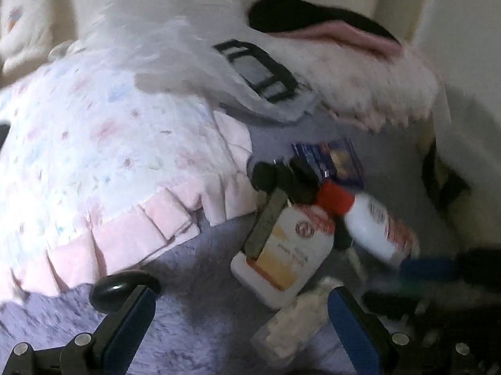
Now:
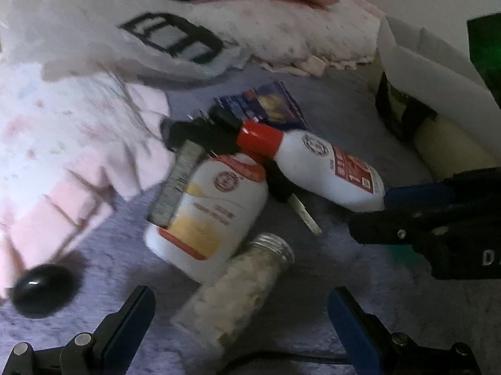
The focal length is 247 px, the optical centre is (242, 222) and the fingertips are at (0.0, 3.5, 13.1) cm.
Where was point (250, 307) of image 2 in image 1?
[309, 333]
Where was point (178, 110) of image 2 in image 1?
[259, 149]
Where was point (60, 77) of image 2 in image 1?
[155, 90]
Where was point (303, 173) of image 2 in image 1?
[363, 234]
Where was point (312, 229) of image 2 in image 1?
[360, 276]
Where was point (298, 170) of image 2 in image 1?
[359, 230]
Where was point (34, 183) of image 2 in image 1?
[127, 192]
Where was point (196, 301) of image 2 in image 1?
[269, 324]
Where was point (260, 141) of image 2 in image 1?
[335, 201]
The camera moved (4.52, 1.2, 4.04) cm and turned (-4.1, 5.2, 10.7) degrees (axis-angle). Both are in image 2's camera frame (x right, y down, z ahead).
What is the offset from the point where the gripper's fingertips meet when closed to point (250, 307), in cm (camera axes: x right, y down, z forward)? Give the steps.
In image 1: (309, 333)
Lens distortion: too large to triangulate
Estimated depth ≈ 12.3 cm
Right of the camera ≈ 0.4 cm
Down from the camera ≈ 4.4 cm
From the fingertips = (right, down, depth) − fingertips = (0.4, 4.4, 12.3) − (0.0, 3.5, 13.1) = (0.4, 0.9, -0.8) cm
Between the fingers? yes
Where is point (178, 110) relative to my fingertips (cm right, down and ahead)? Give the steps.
In image 1: (259, 149)
Lens distortion: too large to triangulate
Estimated depth ≈ 24.5 cm
Right of the camera ≈ -7.1 cm
Down from the camera ≈ -12.3 cm
From the fingertips = (right, down, depth) − fingertips = (-7.1, -12.3, 24.5) − (0.0, 3.5, 13.1) = (-7.1, -15.8, 11.4) cm
Between the fingers? no
